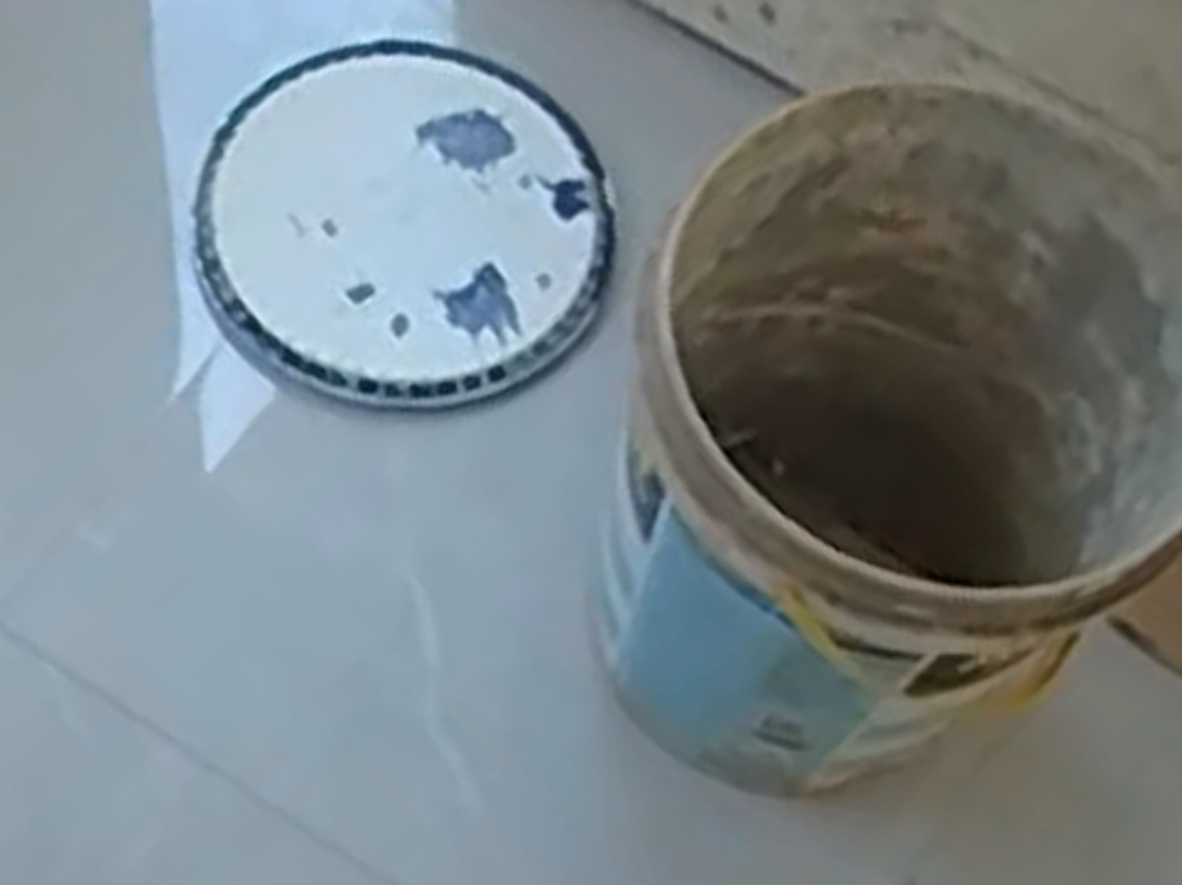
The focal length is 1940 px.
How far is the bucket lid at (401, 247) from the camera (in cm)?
141.7
